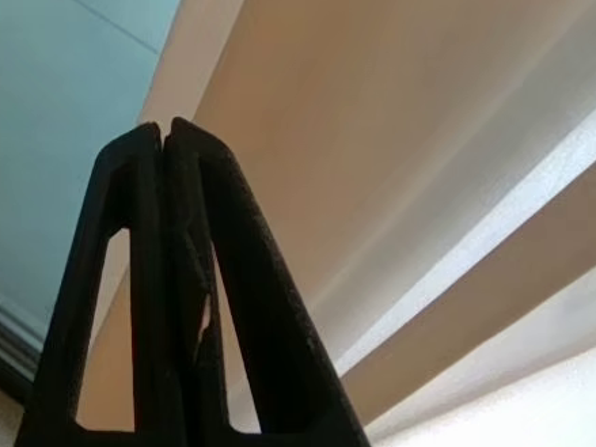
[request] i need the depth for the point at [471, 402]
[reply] 66.3 centimetres.
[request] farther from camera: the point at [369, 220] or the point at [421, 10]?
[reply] The point at [369, 220].
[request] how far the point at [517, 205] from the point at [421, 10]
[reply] 9.0 centimetres.
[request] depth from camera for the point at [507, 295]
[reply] 39.5 centimetres.
